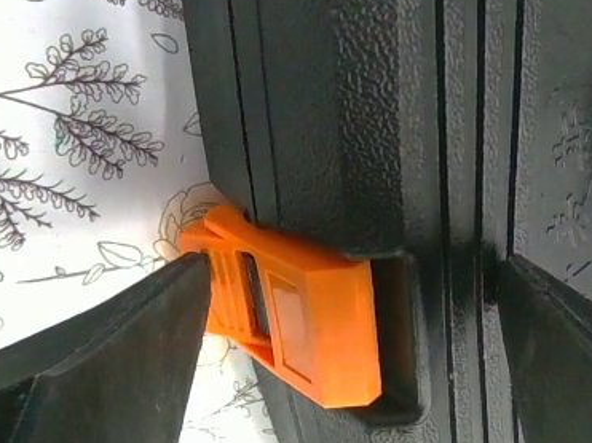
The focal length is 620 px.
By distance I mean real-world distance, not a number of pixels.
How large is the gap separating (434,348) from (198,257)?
0.058 meters

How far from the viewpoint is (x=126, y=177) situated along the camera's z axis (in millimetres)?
152

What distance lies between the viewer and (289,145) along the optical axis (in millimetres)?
120

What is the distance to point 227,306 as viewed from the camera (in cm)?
15.3

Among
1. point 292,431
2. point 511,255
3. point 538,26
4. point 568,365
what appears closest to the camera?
point 568,365

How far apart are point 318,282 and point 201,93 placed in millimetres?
56

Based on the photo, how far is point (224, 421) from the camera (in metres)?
0.195

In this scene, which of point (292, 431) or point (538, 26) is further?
point (292, 431)

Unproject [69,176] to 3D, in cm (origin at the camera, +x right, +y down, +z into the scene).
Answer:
(-5.0, -1.0, 14.4)

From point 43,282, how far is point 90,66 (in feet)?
0.166

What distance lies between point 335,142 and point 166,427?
2.52 inches

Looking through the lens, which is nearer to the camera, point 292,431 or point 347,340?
point 347,340

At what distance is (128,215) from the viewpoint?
15.5 centimetres

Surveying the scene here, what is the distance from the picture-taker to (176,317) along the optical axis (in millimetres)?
130

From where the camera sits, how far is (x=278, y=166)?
0.410ft

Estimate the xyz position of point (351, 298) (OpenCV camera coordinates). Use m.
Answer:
(0.011, 0.015, 0.122)

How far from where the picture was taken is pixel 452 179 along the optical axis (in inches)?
4.68

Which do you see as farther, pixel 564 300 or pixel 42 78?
pixel 42 78

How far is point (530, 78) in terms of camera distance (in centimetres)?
12.6

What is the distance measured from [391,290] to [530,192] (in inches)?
1.70

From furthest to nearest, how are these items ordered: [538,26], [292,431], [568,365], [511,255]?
[292,431] → [511,255] → [538,26] → [568,365]

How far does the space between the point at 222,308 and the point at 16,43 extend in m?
0.073

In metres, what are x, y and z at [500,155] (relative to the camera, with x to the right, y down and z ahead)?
(0.043, -0.014, 0.127)
